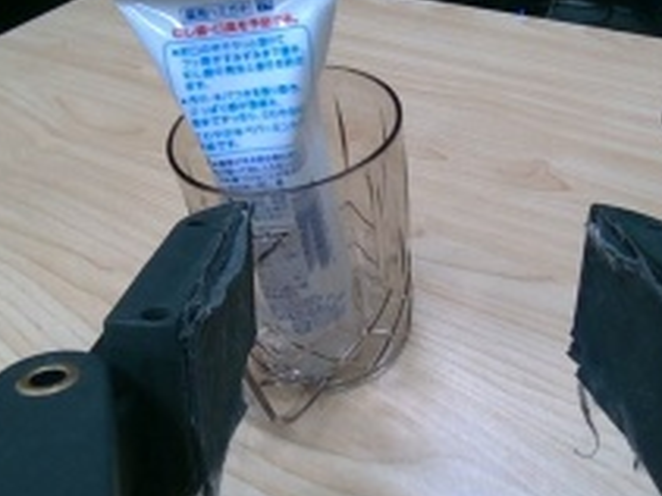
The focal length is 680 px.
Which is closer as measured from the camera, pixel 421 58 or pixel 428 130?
pixel 428 130

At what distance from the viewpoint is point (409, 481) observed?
23.2 cm

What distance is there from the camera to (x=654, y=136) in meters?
0.35

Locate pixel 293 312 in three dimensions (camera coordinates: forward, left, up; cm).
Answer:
(22.6, 1.2, -2.1)

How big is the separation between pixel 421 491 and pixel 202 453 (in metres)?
0.17

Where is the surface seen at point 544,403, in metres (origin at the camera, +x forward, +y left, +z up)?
(0.245, -0.077, -0.056)

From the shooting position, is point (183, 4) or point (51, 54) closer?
point (183, 4)

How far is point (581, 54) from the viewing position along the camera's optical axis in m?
0.43

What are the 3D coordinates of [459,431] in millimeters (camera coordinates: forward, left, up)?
(243, -46, -65)

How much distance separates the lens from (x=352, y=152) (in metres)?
0.26

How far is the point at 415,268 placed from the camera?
0.31 m

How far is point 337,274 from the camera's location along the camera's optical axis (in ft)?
0.72

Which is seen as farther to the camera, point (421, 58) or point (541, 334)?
point (421, 58)

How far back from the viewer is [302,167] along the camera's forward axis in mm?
200

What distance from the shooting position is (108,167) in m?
0.41

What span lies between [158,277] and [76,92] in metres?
0.45

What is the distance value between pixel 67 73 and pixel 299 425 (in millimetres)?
375

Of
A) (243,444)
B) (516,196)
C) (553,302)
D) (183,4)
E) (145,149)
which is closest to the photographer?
(183,4)

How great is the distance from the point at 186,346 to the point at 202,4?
0.14 metres

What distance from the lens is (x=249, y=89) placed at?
0.19m

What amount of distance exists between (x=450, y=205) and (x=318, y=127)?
149 millimetres

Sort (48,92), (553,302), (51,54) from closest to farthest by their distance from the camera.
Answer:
(553,302)
(48,92)
(51,54)

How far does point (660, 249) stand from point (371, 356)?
0.18 metres
